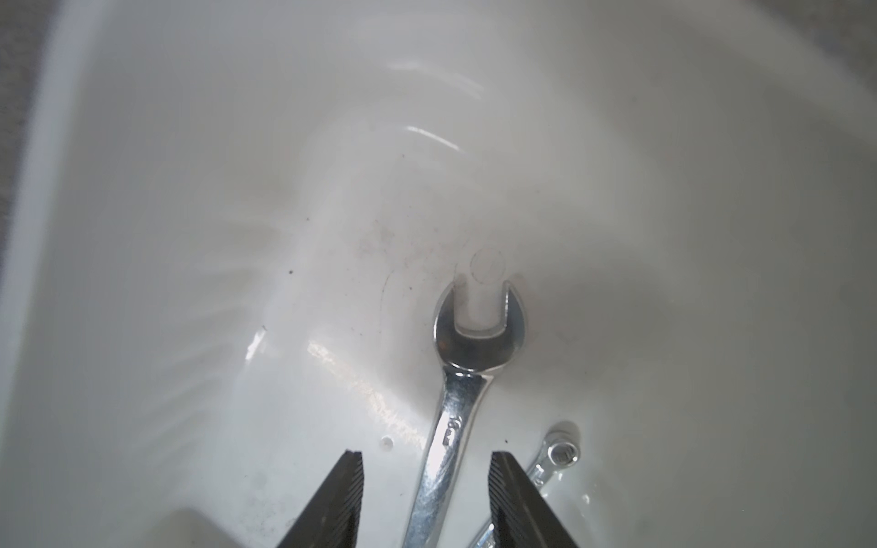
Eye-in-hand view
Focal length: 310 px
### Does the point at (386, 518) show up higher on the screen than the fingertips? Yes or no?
No.

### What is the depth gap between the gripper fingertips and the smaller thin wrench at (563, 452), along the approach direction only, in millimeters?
About 23 millimeters, forward only.

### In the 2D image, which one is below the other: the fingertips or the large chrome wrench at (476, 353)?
In the 2D image, the fingertips are below the large chrome wrench at (476, 353).

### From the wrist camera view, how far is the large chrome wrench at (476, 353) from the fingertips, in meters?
roughly 0.041 meters

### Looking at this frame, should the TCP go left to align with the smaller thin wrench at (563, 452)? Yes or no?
no

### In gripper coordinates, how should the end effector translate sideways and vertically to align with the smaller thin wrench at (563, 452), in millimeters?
Move 55 millimeters to the right and 28 millimeters down.

